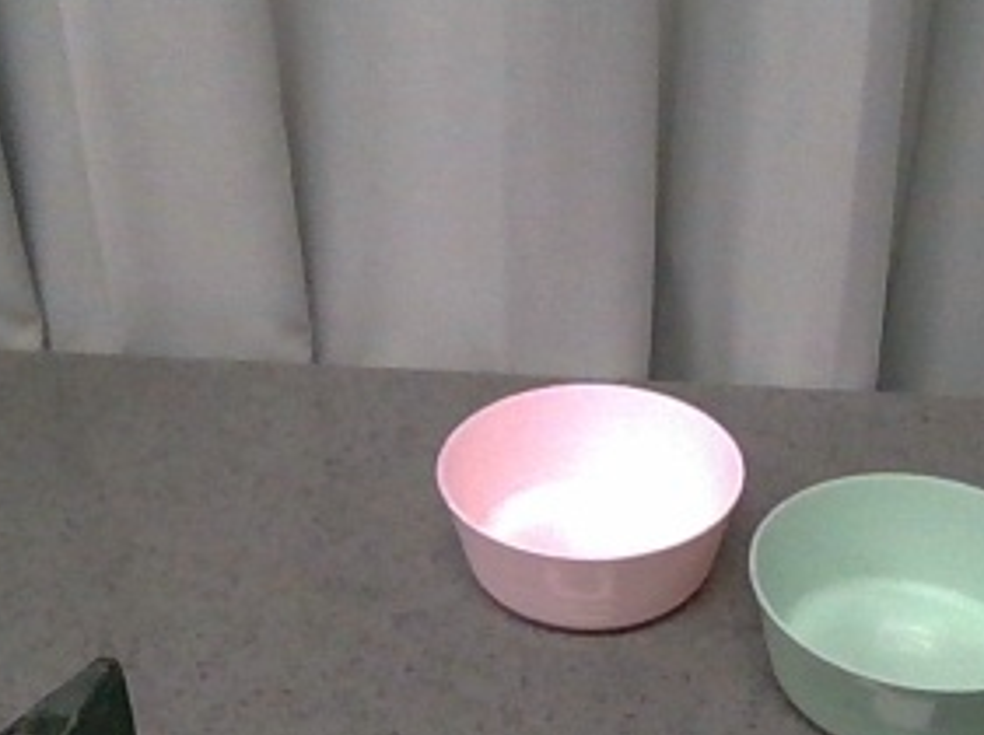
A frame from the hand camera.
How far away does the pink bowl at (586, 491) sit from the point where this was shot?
24.0 inches
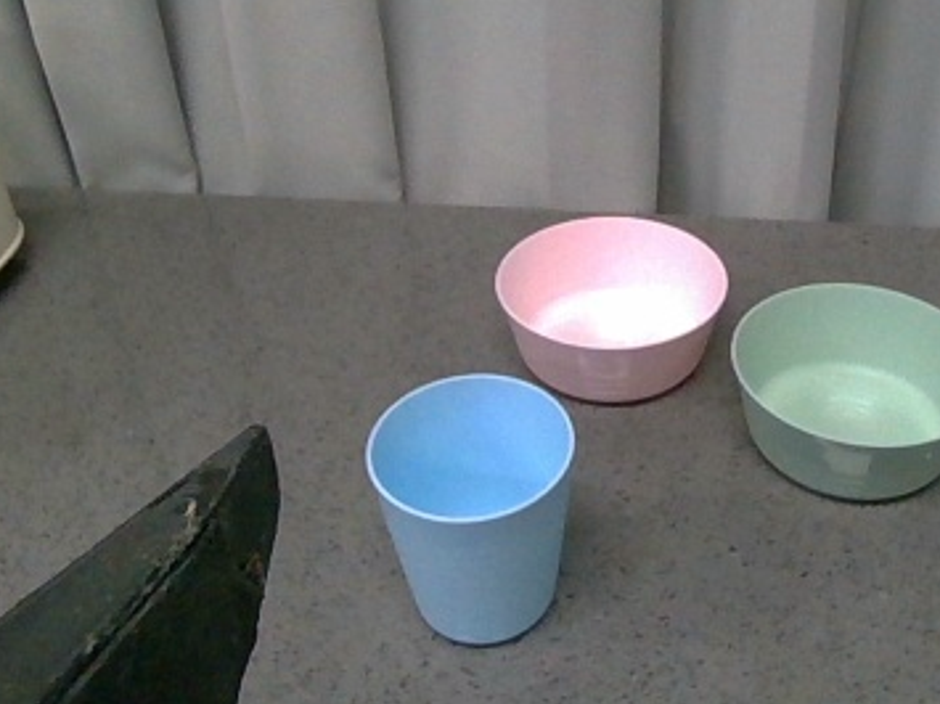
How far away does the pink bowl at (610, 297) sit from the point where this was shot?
24.0 inches
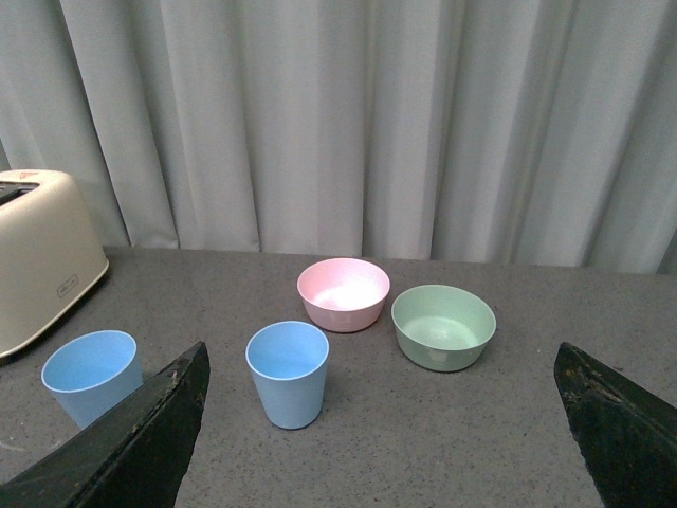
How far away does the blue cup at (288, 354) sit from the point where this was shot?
17.4 inches
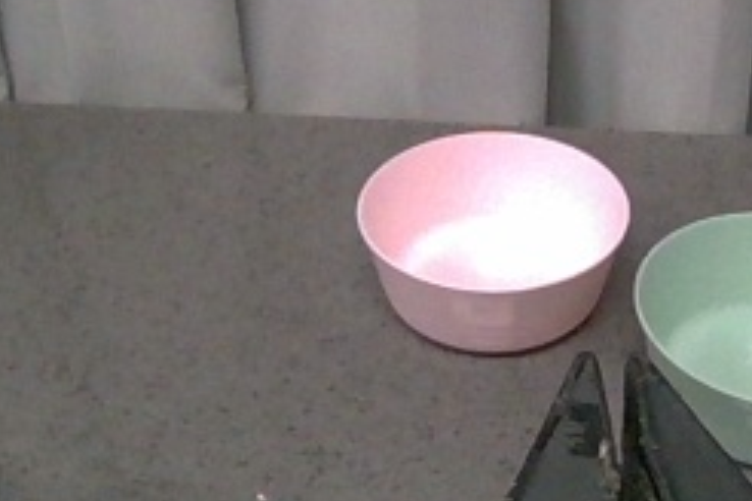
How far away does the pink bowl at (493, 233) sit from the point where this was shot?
23.5 inches
